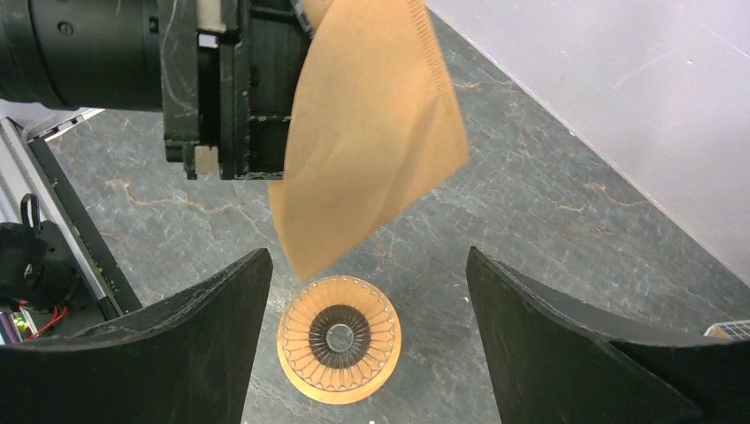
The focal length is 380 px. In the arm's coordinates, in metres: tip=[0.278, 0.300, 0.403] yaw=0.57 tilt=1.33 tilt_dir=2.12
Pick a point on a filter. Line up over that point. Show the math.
Filter: at (340, 327)
Going straight down, the gripper lands at: (354, 338)
Offset right in the image ≈ -0.015 m
Offset up in the image ≈ 0.012 m
Image right, in the arm's axes = (cos(yaw), sin(yaw)) = (cos(0.57), sin(0.57)) = (0.842, 0.540)
Image up, in the arm's axes = (-sin(yaw), cos(yaw)) = (-0.540, 0.842)
Move = offset right × image right + offset up × image up = -0.015 × (0.842, 0.540) + 0.012 × (-0.540, 0.842) = (-0.019, 0.002) m
New position = tip + move = (0.278, 0.300) + (-0.019, 0.002) = (0.259, 0.302) m
Length of the move = √((-0.019)² + 0.002²) = 0.019 m
Lined up before the move (within 0.02 m)? 0.019 < 0.02, so yes
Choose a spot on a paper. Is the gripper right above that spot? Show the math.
Paper: at (376, 145)
Going straight down, the gripper lands at: (354, 338)
Offset right in the image ≈ 0.004 m
Offset up in the image ≈ 0.054 m
Image right, in the arm's axes = (cos(yaw), sin(yaw)) = (cos(0.57), sin(0.57)) = (0.842, 0.540)
Image up, in the arm's axes = (-sin(yaw), cos(yaw)) = (-0.540, 0.842)
Move = offset right × image right + offset up × image up = 0.004 × (0.842, 0.540) + 0.054 × (-0.540, 0.842) = (-0.026, 0.048) m
New position = tip + move = (0.278, 0.300) + (-0.026, 0.048) = (0.252, 0.348) m
Length of the move = √((-0.026)² + 0.048²) = 0.055 m
Lined up (within 0.02 m)? 0.055 ≥ 0.02, so no
